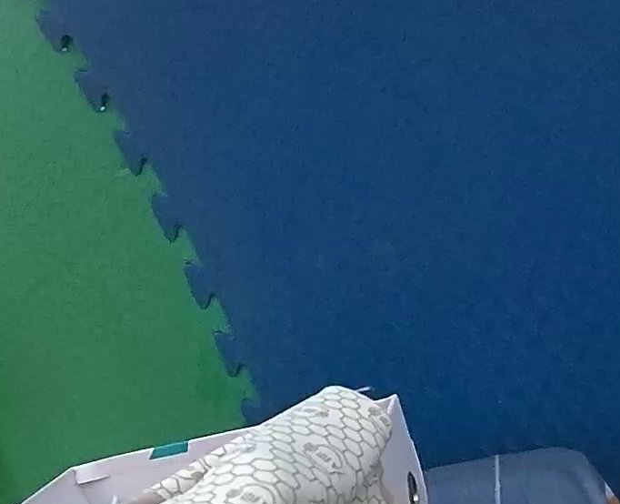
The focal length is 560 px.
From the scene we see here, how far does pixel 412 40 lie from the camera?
0.42m

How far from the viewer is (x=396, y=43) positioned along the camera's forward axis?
1.396 feet

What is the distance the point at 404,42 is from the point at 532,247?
0.619 feet

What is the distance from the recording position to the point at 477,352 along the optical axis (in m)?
0.46

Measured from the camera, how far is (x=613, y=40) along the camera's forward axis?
0.37m

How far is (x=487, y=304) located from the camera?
44.9 cm

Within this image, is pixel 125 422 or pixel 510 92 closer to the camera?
pixel 510 92

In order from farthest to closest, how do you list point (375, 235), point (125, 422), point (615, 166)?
point (125, 422) > point (375, 235) > point (615, 166)

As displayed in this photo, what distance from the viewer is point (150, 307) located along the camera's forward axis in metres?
0.57

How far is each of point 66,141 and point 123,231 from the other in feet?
0.38

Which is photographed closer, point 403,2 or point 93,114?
point 403,2

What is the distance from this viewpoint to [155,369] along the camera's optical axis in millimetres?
581

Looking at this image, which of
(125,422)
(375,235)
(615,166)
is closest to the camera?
(615,166)

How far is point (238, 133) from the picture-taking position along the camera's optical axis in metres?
0.49

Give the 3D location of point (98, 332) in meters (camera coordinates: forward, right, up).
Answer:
(0.593, -0.237, -0.085)

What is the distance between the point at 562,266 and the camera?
1.383ft

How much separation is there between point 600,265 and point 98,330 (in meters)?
0.51

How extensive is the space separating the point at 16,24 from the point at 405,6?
38.5 cm

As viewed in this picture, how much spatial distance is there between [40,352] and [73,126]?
0.29 m

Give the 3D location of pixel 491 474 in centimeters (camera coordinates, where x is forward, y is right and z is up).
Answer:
(41.8, 15.5, -17.3)

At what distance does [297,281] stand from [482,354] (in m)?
0.17

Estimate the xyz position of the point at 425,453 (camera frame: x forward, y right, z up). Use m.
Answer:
(0.486, 0.111, -0.180)
